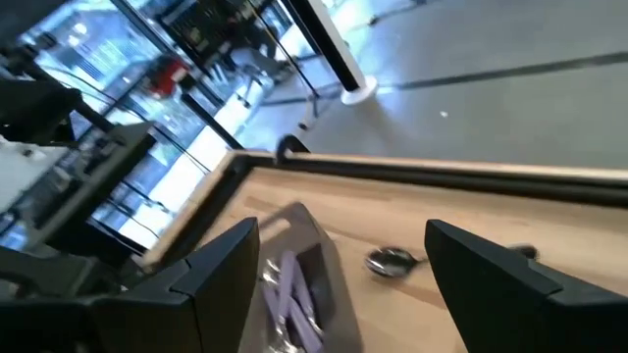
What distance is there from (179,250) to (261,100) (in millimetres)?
3018

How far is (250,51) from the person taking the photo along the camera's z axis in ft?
10.347

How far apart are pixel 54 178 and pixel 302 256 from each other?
3.365 feet

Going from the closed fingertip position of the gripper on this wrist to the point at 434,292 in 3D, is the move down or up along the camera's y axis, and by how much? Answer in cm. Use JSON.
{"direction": "down", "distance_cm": 10.3}

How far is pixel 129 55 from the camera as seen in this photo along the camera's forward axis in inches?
123.98

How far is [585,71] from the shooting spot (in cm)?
145.3

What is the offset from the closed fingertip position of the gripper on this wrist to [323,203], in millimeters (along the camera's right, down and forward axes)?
(-5, 25, 403)

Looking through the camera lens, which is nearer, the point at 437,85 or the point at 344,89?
the point at 437,85

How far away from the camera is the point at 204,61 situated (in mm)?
2105

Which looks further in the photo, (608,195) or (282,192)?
(282,192)

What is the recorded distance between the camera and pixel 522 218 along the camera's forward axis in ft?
1.068

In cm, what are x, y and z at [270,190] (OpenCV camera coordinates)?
(-9.7, 2.8, 62.0)

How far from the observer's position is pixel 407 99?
2052 millimetres

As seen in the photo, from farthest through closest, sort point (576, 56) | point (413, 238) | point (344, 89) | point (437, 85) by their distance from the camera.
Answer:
point (344, 89) > point (437, 85) > point (576, 56) > point (413, 238)

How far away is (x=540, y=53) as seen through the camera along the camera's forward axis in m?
1.676

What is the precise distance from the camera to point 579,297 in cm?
5.8

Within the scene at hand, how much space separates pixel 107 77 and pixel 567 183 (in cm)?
373.3

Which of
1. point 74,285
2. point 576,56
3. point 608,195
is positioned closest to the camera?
point 608,195

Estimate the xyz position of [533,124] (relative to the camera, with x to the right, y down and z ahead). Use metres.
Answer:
(0.966, -0.236, 1.425)

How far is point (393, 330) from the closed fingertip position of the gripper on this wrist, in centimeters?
26.7

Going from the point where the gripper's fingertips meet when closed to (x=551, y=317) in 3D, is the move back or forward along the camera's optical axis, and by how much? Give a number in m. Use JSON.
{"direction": "back", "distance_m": 0.052}

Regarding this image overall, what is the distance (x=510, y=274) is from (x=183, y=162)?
3682 mm

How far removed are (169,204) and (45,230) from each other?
224.5 cm

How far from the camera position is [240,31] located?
227.5 centimetres

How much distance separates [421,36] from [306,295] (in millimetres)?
2550

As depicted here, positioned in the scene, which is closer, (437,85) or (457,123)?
(457,123)

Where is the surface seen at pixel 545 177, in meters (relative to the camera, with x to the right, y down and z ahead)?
(0.234, 0.002, 0.326)
